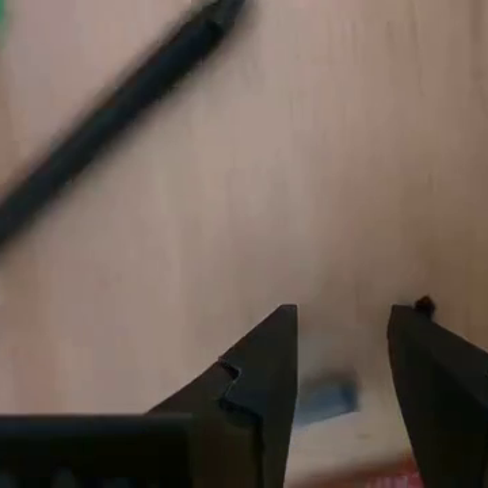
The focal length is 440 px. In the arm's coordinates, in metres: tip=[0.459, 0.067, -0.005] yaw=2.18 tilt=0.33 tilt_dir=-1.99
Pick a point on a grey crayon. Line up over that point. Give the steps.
Grey crayon: at (327, 397)
Going straight down, the gripper lands at: (349, 322)
Gap right in the picture ≈ -0.005 m
Gap up in the picture ≈ -0.018 m
Picture right, in the arm's axes = (cos(yaw), sin(yaw)) = (cos(2.18), sin(2.18)) = (-0.572, 0.820)
Picture up, in the arm's axes = (-sin(yaw), cos(yaw)) = (-0.820, -0.572)
Move = gap right · picture right + gap up · picture up = -0.005 · (-0.572, 0.820) + (-0.018) · (-0.820, -0.572) = (0.018, 0.006) m
Target = tip + move = (0.459, 0.067) + (0.018, 0.006) = (0.477, 0.073) m
Distance to move = √(0.018² + 0.006²) = 0.019 m
Lined up already (within 0.02 m)? 0.019 < 0.02, so yes
